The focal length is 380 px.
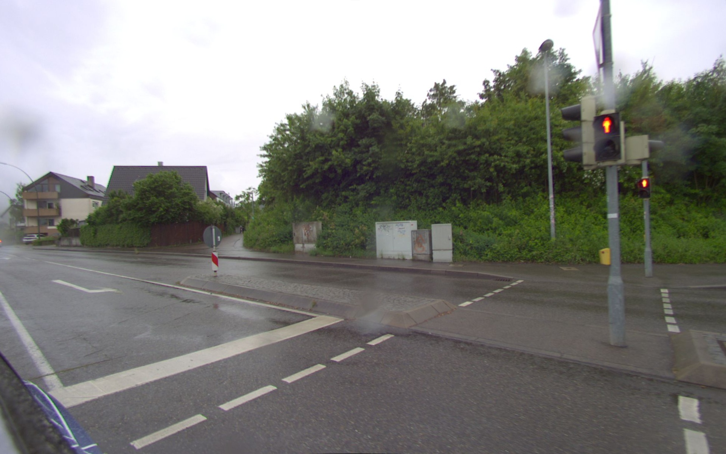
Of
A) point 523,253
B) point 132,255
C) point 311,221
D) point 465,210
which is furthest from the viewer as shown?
point 132,255

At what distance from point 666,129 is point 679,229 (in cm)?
464

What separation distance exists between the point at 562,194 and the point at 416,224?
7.95 meters

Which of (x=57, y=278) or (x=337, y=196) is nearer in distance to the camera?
(x=57, y=278)

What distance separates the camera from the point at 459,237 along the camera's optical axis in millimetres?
15739

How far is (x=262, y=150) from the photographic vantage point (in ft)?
79.2

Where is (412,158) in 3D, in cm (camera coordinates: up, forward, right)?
(315, 1829, 268)

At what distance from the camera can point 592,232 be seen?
14.7 m

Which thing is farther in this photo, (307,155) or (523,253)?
(307,155)

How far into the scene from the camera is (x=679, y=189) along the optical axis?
656 inches

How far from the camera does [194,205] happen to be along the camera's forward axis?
1170 inches

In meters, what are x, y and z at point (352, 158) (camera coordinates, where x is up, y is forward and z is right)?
(3.47, 20.01, -0.25)

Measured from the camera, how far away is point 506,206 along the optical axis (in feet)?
56.2

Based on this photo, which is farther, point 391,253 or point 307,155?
point 307,155

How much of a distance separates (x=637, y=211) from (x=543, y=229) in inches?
187

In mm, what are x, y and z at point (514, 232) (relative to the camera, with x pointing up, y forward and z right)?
(-280, 15104, 6266)

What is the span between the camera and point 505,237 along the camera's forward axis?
15.0m

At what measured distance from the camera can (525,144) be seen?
17.5 m

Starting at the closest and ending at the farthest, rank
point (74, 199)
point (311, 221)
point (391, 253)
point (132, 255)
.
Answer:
point (391, 253), point (311, 221), point (132, 255), point (74, 199)

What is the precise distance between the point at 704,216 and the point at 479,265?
10.1 m

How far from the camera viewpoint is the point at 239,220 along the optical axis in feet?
159

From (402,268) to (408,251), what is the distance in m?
2.85

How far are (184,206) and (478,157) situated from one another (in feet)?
69.0
